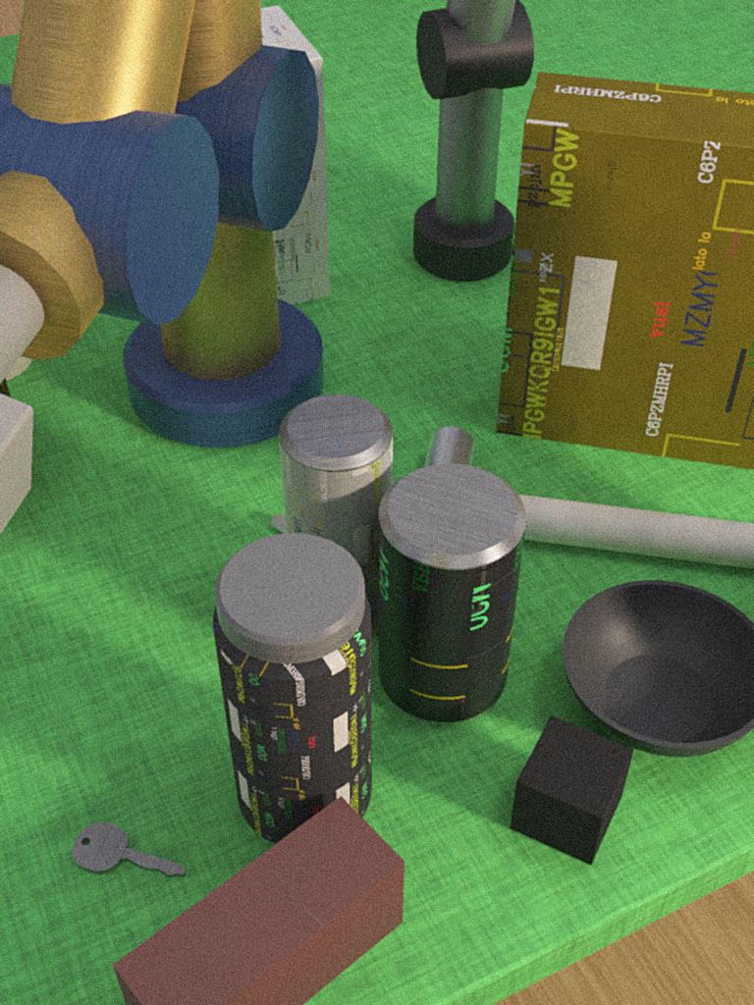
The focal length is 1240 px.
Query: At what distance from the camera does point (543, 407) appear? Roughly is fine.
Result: 748 mm
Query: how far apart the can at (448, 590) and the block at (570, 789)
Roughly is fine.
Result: 103 mm
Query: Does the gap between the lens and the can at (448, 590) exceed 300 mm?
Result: Yes
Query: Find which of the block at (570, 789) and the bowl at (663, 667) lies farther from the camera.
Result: The bowl
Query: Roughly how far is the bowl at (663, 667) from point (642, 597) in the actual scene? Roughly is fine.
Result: 38 mm
